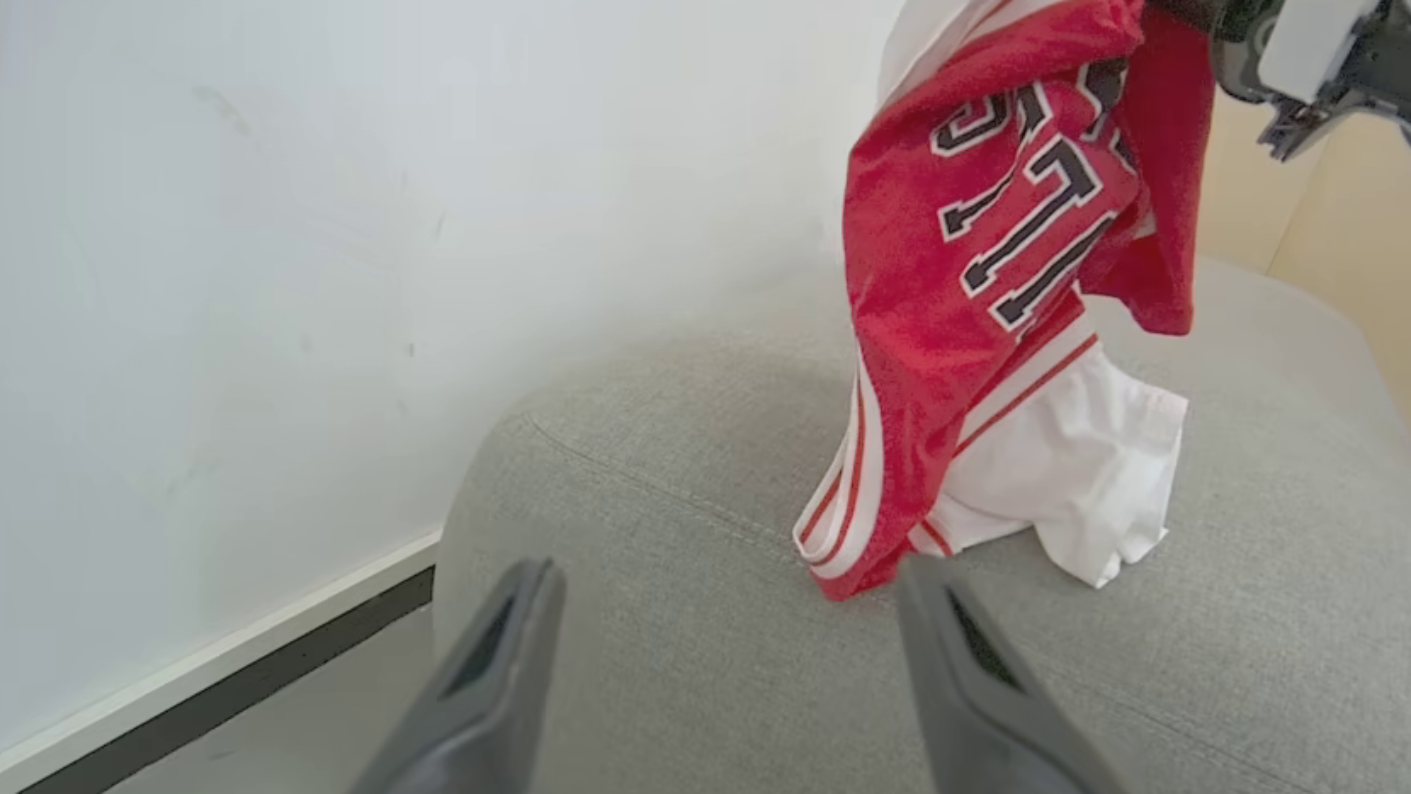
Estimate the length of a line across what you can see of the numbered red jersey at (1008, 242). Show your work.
Actual span ≈ 13.9 cm
Opposite edges: (841, 217), (1192, 270)
Span in pixels = √((1192 − 841)² + (270 − 217)²) = 355 px
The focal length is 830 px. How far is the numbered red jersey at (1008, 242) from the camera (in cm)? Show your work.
Distance = focal length × actual span / span in pixels = 830 × 13.9 / 355 = 32.5 cm
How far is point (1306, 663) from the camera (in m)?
0.34
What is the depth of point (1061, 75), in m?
0.29
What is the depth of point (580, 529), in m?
0.42
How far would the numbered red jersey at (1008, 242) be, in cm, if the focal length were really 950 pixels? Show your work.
Distance = focal length × actual span / span in pixels = 950 × 13.9 / 355 = 37.2 cm
